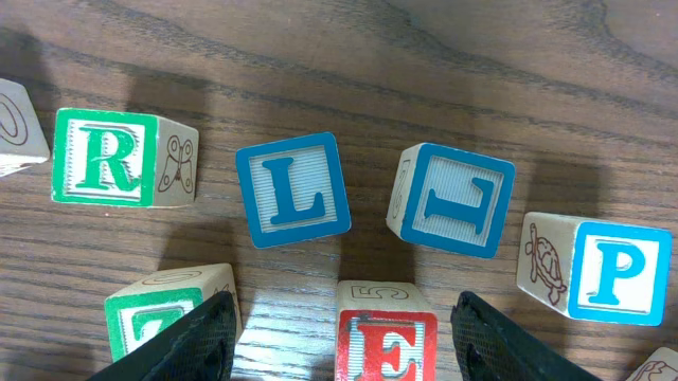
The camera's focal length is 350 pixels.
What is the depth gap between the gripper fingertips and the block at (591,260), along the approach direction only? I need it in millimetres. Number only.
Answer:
13
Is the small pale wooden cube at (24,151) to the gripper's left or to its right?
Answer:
left
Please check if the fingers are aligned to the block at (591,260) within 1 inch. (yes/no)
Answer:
no
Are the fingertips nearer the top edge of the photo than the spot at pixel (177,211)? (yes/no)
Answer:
no
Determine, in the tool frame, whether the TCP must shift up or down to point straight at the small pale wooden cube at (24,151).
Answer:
up
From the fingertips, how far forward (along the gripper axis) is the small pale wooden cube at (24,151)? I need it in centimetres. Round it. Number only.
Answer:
4
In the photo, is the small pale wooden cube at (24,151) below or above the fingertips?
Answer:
above
